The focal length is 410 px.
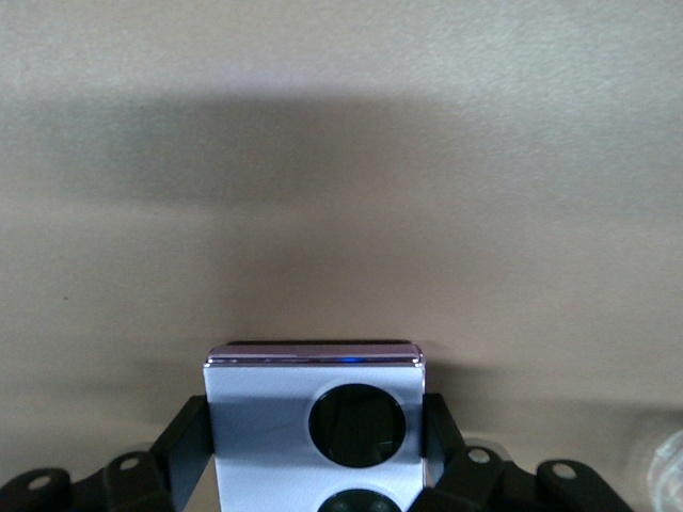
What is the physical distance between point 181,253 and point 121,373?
6.0 cm

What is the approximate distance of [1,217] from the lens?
0.142 metres

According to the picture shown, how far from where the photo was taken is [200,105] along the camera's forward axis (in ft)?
0.409

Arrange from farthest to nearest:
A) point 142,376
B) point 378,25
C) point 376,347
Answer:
point 142,376 → point 376,347 → point 378,25

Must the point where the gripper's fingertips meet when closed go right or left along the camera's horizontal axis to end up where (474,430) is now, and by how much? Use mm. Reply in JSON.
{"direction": "right", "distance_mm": 60}

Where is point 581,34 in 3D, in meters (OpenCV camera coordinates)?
(0.064, -0.060, 0.110)

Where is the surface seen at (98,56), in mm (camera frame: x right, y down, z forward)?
(-73, -60, 122)

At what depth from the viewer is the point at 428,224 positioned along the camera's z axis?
0.131 meters

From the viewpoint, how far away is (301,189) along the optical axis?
13.1 cm

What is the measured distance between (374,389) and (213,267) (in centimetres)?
6.7

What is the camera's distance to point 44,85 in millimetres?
126

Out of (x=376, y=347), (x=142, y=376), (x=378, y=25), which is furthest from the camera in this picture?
(x=142, y=376)

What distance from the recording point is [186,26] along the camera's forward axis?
0.386ft

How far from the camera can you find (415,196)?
0.128 metres

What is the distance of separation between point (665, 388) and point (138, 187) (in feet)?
0.632

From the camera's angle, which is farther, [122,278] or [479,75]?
[122,278]

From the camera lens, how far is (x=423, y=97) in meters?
0.119

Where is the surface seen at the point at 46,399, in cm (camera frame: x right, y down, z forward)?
(-12.2, 5.8, 16.7)

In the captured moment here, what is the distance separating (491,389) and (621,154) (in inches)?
3.47

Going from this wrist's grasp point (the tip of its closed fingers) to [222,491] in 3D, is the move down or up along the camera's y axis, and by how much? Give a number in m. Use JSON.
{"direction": "down", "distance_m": 0.021}

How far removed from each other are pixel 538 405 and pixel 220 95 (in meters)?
0.151

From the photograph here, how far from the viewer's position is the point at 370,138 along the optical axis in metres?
0.124

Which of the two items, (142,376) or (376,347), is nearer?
(376,347)

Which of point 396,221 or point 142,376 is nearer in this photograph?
point 396,221

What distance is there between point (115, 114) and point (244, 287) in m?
0.068

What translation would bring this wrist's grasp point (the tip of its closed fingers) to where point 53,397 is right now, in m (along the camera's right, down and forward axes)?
(-0.108, -0.003, 0.003)

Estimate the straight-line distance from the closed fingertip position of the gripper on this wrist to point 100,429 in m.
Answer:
0.092
